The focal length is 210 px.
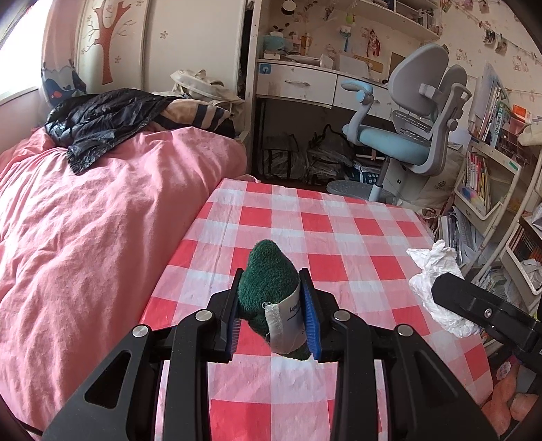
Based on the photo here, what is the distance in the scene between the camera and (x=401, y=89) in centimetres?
52.2

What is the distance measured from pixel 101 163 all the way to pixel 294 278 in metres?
0.53

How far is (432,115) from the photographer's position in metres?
0.55

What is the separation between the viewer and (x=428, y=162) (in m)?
0.57

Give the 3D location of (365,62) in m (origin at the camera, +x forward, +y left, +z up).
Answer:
(1.151, -0.698, 1.166)

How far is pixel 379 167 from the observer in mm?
1339

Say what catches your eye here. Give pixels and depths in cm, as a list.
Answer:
- grey-blue desk chair (410, 141): 62.2 cm
- tissue (431, 278): 9.0 cm
- red-and-white checked table (340, 234): 36.9 cm
- black jacket (108, 123): 48.1 cm
- white desk (306, 86): 93.2 cm
- pink duvet (91, 221): 23.8 cm

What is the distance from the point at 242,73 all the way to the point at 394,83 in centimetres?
72.7

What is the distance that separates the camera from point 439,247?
0.09 meters

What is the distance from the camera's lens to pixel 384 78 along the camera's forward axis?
1.23m

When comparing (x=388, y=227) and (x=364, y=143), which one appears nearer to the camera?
(x=388, y=227)

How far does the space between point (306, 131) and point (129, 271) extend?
1.57 metres

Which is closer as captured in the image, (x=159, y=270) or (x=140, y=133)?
(x=159, y=270)

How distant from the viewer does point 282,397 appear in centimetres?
15.2

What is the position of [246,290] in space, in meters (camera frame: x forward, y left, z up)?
(0.091, 0.011, -0.031)

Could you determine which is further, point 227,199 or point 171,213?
point 227,199

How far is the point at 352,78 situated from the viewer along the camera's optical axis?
87.8cm

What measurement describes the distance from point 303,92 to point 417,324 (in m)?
1.08
